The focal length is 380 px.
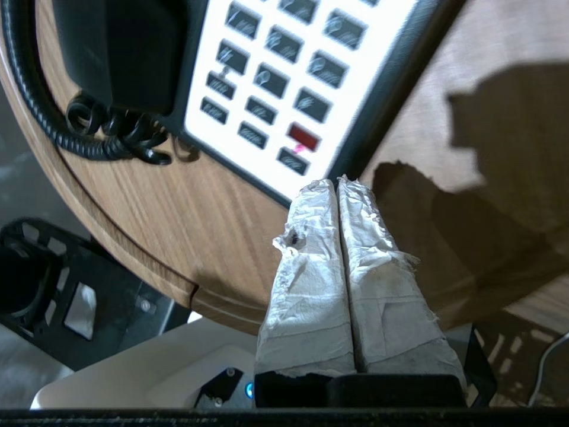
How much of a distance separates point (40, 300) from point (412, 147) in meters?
0.50

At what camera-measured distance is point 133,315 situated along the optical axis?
0.46 meters

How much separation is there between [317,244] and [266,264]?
0.455ft

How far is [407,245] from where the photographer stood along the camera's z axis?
0.620ft

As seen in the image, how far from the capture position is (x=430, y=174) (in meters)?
0.17

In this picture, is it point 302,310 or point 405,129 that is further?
point 405,129

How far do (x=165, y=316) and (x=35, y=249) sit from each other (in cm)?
19.6

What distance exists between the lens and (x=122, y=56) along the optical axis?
157mm

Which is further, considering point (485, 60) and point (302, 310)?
point (485, 60)

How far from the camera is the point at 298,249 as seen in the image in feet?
0.31

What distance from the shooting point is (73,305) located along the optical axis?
0.49 m

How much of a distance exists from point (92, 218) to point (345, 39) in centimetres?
22.5

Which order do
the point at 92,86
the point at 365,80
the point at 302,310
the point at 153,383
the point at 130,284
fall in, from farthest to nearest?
the point at 130,284, the point at 153,383, the point at 92,86, the point at 365,80, the point at 302,310

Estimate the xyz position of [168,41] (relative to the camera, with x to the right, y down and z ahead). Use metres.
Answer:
(-0.049, -0.072, 0.162)

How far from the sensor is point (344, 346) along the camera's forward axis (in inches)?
2.86

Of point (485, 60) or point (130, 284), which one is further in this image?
point (130, 284)

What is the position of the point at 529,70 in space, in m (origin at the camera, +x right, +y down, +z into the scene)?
(0.097, -0.057, 0.146)

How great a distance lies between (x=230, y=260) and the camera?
0.792 ft

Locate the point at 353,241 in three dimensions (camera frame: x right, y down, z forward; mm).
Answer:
(17, 7, 96)

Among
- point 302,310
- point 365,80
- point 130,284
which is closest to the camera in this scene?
point 302,310

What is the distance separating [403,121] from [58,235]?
0.49m

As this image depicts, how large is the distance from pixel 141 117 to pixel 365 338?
6.51 inches

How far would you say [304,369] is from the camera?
70 millimetres
